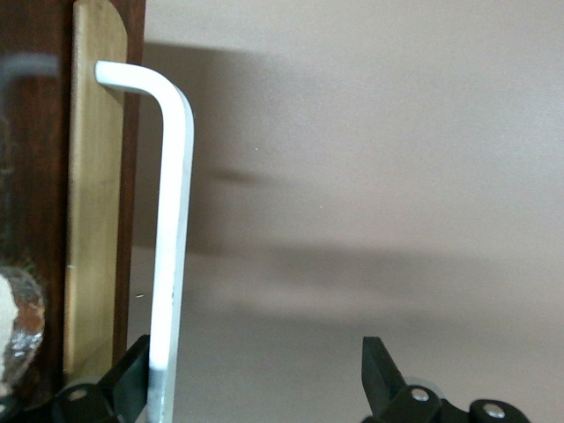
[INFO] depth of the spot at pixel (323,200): 27.4 cm
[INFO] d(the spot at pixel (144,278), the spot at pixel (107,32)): 20.9 cm
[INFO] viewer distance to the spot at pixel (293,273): 28.3 cm
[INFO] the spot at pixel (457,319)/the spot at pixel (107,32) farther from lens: the spot at pixel (457,319)
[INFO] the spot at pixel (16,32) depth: 10.1 cm
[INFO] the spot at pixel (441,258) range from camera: 27.8 cm
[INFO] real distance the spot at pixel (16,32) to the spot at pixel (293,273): 22.6 cm
